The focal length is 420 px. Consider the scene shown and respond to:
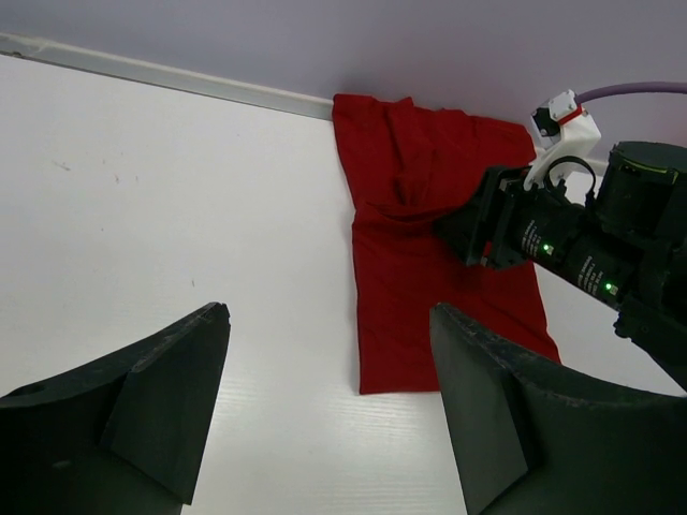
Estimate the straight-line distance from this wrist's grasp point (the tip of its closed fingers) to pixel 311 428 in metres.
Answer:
0.287

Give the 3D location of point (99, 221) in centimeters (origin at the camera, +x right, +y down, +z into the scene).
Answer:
(-25.1, -4.3, 42.3)

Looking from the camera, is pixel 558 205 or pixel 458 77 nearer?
pixel 558 205

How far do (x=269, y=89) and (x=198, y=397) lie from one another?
501 mm

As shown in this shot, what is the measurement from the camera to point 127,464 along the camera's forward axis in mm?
81

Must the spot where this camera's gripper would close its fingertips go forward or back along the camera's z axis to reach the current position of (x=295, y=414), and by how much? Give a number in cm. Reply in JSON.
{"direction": "forward", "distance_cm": 24.9}

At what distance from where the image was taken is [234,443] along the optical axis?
377mm

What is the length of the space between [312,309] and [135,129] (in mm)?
287

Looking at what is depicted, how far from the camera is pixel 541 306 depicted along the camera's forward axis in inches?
19.97

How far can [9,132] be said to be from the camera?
1.431ft

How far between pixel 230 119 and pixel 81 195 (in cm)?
18.6

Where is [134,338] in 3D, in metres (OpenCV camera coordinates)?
(-0.198, 0.070, 0.391)

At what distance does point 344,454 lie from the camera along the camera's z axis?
39.6 centimetres

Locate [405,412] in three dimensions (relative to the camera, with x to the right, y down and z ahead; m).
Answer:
(0.059, 0.151, 0.424)

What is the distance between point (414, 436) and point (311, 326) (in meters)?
0.150

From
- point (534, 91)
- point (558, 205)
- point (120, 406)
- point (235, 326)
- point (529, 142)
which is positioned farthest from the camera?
point (529, 142)

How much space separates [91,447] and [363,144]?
1.638 ft

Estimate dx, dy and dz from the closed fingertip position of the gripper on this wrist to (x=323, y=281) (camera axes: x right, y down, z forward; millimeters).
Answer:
(-19, 3, 307)

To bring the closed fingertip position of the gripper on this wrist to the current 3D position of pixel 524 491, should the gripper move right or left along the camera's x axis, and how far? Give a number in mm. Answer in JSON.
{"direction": "right", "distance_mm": 38}

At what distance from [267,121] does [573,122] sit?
0.341 meters

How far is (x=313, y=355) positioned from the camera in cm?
42.4

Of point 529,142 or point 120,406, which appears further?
point 529,142

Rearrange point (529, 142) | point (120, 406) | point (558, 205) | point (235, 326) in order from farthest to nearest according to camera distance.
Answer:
point (529, 142)
point (235, 326)
point (558, 205)
point (120, 406)

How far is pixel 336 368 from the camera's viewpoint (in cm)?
42.4

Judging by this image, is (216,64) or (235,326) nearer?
(235,326)

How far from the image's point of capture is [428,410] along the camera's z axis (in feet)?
1.414

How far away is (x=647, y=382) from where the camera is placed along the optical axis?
1.669 feet
